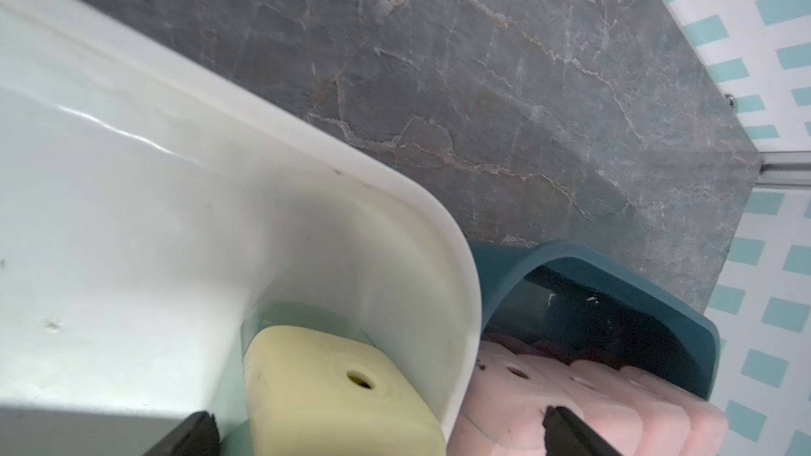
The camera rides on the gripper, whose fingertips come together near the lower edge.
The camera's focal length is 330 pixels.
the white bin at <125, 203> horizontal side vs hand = Left
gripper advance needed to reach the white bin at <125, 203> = 5 centimeters
